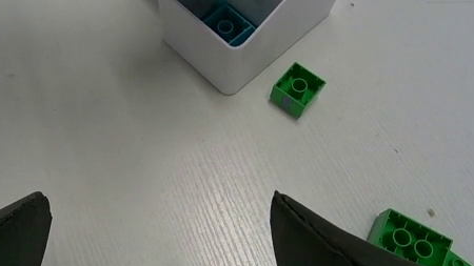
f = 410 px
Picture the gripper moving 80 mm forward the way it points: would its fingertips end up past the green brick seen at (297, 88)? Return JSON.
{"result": false}
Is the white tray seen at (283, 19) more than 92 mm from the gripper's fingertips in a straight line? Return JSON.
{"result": true}
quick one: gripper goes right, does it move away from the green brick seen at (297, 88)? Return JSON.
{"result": false}
